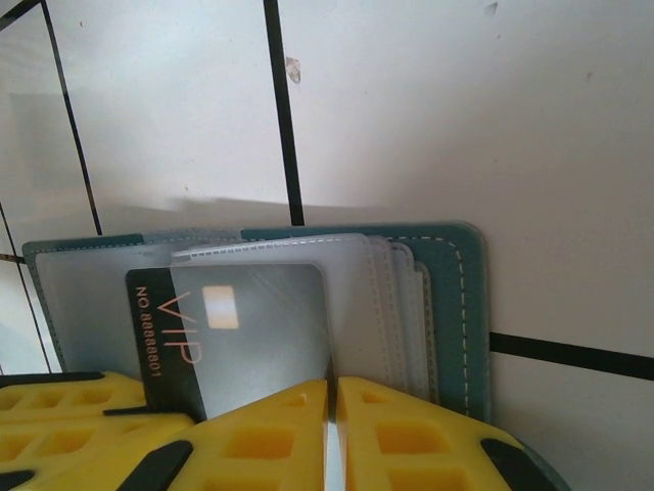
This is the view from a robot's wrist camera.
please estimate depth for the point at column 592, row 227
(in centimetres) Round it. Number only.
6
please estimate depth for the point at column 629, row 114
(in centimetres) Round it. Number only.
6
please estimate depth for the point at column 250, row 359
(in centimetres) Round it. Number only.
10
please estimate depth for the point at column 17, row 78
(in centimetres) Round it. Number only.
16
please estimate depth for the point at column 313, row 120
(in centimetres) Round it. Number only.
9
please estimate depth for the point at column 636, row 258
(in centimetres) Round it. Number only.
6
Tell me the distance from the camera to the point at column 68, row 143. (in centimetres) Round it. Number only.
15
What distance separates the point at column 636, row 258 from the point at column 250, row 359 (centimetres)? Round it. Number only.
8
